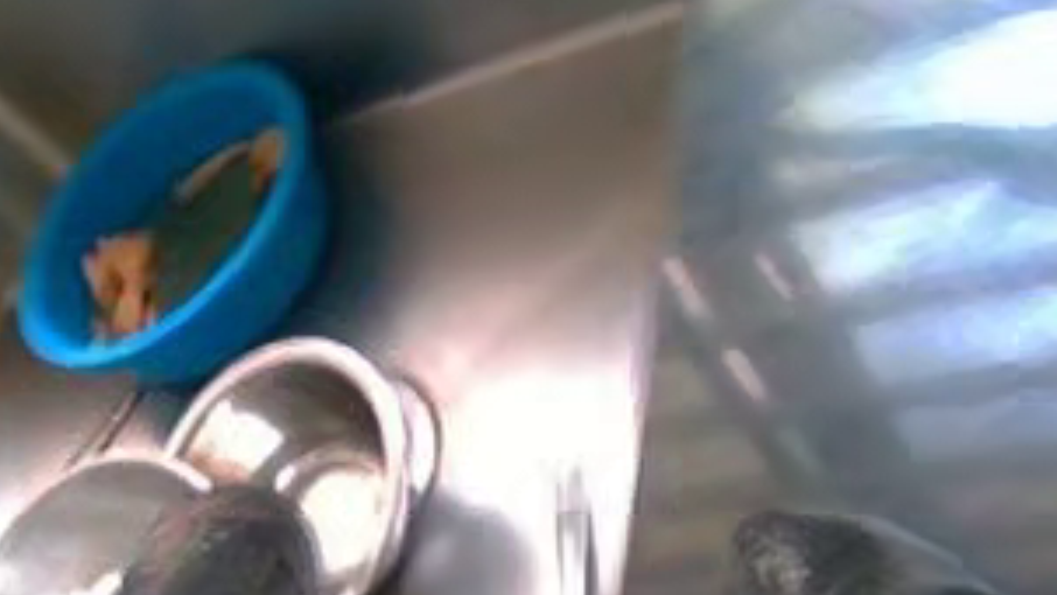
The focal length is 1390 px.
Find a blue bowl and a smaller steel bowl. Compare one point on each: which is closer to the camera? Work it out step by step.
Blue bowl: pixel (204, 110), depth ≈ 64.2 cm
Smaller steel bowl: pixel (306, 421), depth ≈ 52.6 cm
Depths: 52.6 < 64.2
Closer to the camera: smaller steel bowl
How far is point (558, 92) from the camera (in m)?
0.572
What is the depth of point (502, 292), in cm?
53.6
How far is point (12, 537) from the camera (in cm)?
58.7
